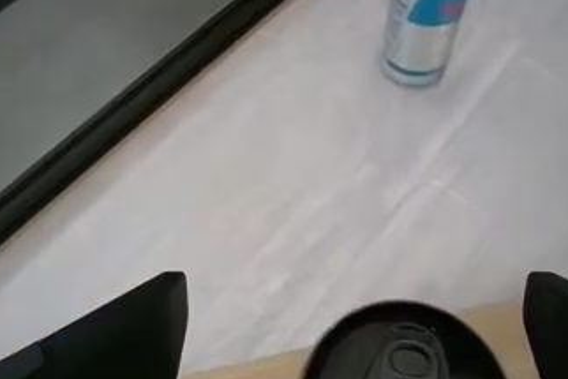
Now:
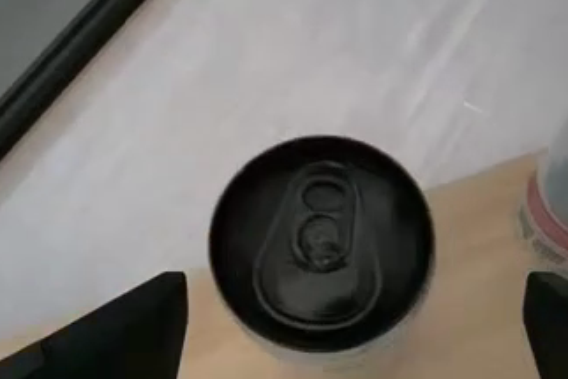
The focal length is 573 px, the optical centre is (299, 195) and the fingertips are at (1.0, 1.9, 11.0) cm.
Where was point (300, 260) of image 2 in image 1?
out of view
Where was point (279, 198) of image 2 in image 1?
[368, 358]
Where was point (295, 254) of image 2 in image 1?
out of view
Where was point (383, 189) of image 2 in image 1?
[473, 368]
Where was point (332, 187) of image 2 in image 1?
[418, 353]
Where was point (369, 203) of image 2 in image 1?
[451, 373]
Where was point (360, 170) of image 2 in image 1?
[444, 337]
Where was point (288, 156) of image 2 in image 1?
[374, 312]
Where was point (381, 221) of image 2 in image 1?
out of view
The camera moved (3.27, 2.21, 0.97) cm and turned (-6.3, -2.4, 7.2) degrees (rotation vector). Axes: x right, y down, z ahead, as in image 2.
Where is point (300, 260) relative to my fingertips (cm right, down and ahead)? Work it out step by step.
Same point in image 1: out of view, so can't triangulate
Depth ≈ 13.4 cm
Right of the camera = (x − centre x) × depth / focal length = (300 − 299) × 13.4 / 573 = 0.0 cm
Down from the camera = (y − centre y) × depth / focal length = (260 − 195) × 13.4 / 573 = 1.5 cm
Offset = (right, down, depth) − fingertips = (0.0, 1.5, 13.4) − (1.0, 1.9, 11.0) = (-1.0, -0.4, 2.4) cm
Between the fingers? no
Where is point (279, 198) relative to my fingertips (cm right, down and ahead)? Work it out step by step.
Same point in image 1: (368, 358)
Lens distortion: small
Corrected for the turn = (368, 358) rotated by (6.3, 2.4, -7.2) degrees = (406, 282)
Disparity in x = 406 − 279 = 127 px
Pixels from centre = 406 − 299 = 107 px
Depth = (focal length × move right − pixels from centre × move ahead) / disparity = (573 × 3.27 − 107 × 0.97) / 127 = (1873.71 − 103.79) / 127 = 1769.92 / 127 = 13.9 cm
Right of the camera = (x − centre x) × depth / focal length = (279 − 299) × 13.9 / 573 = -0.5 cm
Down from the camera = (y − centre y) × depth / focal length = (198 − 195) × 13.9 / 573 = 0.1 cm
Offset = (right, down, depth) − fingertips = (-0.5, 0.1, 13.9) − (1.0, 1.9, 11.0) = (-1.5, -1.8, 2.9) cm
Between the fingers? no
